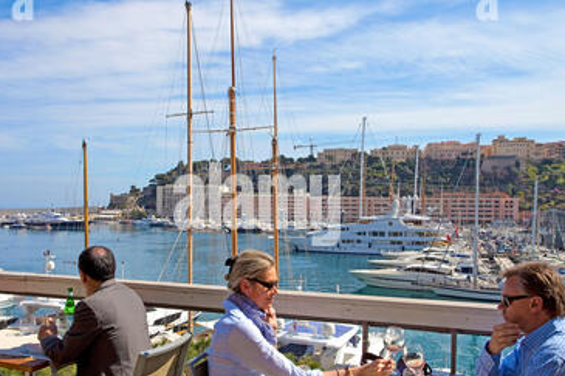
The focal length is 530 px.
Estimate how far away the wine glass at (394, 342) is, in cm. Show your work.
Opposite edges: (394, 327), (394, 358)
True span ≈ 15.0 cm
Span in the image = 358 − 327 = 31 px
Distance = focal length × true span / span in the image = 530 × 15.0 / 31 = 256.5 cm
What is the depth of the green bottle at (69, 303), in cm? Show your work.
Opposite edges: (72, 288), (65, 315)
True span ≈ 19.1 cm
Span in the image = √((72 − 65)² + (315 − 288)²) = 28 px
Distance = focal length × true span / span in the image = 530 × 19.1 / 28 = 361.5 cm
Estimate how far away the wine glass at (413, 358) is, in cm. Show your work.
Opposite edges: (413, 346), (413, 375)
True span ≈ 13.4 cm
Span in the image = 375 − 346 = 29 px
Distance = focal length × true span / span in the image = 530 × 13.4 / 29 = 244.9 cm
